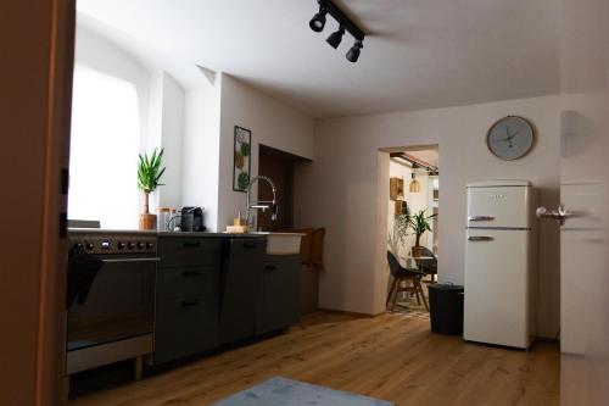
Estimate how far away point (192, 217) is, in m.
3.83
